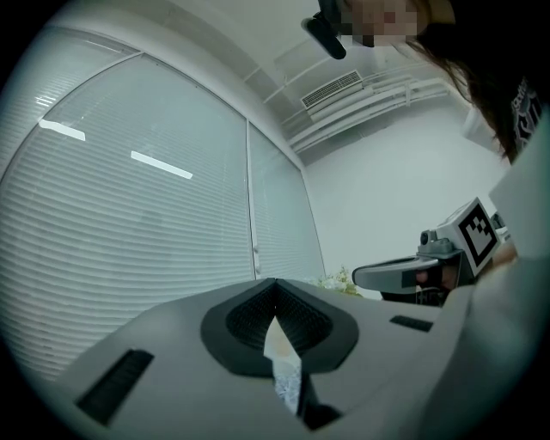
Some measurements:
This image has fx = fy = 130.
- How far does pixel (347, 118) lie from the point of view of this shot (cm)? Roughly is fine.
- 137 cm
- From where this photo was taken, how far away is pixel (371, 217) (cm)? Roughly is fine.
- 118 cm
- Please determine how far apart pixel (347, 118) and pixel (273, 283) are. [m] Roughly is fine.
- 2.16 m
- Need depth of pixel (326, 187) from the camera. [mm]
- 1591 mm
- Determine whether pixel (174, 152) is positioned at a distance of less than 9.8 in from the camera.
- no
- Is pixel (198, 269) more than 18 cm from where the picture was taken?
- yes
